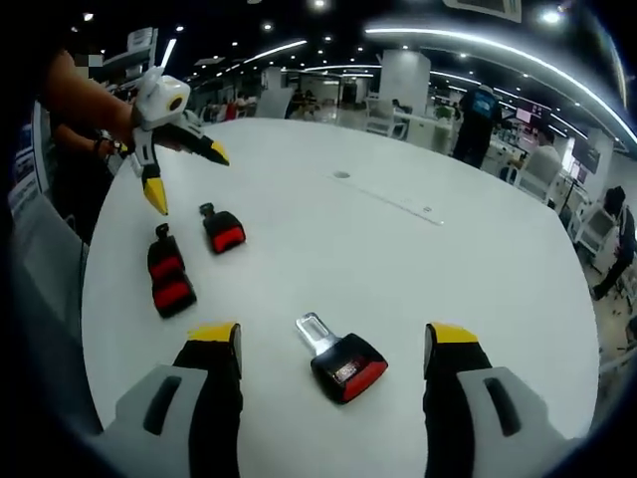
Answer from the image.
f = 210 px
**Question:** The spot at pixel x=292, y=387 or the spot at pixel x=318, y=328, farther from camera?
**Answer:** The spot at pixel x=318, y=328

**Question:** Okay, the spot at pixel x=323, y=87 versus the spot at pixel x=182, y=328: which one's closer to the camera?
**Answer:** The spot at pixel x=182, y=328

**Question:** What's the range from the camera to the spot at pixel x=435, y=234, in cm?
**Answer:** 34.7 centimetres

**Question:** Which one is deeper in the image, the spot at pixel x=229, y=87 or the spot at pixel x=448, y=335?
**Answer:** The spot at pixel x=229, y=87

